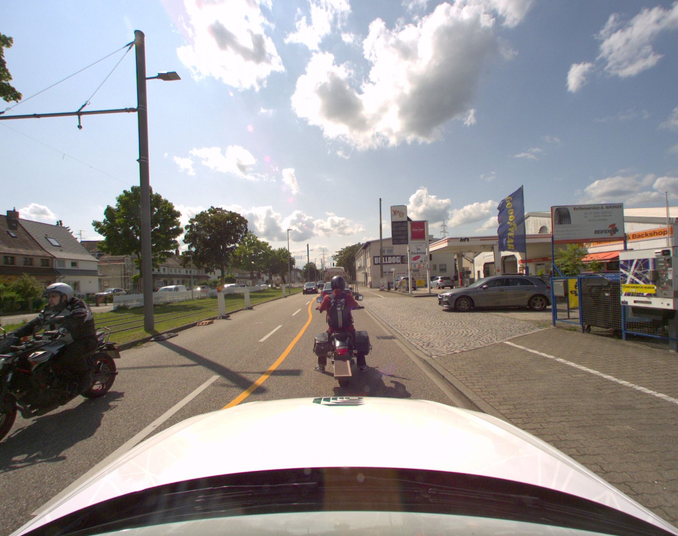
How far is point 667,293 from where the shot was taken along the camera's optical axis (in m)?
5.21

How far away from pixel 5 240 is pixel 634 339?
49499 mm

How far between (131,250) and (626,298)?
2747cm

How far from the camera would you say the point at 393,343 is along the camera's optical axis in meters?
7.46

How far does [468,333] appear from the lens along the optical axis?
26.1 feet

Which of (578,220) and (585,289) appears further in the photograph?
(578,220)

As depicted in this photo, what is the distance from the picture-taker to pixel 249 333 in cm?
938

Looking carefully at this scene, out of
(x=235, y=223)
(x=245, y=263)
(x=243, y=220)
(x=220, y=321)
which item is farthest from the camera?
(x=245, y=263)

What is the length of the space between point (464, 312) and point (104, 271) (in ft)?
179

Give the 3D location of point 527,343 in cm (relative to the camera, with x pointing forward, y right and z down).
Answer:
(654, 398, 158)

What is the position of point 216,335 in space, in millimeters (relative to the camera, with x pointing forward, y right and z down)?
(9436, -3841, 2070)

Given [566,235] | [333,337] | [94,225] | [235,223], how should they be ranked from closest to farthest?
1. [333,337]
2. [566,235]
3. [94,225]
4. [235,223]

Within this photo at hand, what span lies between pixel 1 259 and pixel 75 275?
8041 millimetres

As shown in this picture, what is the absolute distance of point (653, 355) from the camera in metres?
4.99

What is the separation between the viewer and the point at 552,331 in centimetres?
757

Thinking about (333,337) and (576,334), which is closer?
(333,337)

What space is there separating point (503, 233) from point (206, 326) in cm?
1572

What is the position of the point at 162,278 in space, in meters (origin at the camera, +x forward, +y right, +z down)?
(58.31, -34.07, 2.06)

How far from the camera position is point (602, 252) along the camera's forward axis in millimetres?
26262

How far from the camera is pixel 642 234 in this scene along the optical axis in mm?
22968

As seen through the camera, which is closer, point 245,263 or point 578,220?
point 578,220

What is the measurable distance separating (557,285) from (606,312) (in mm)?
1373

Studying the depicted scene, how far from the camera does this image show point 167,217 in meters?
24.6
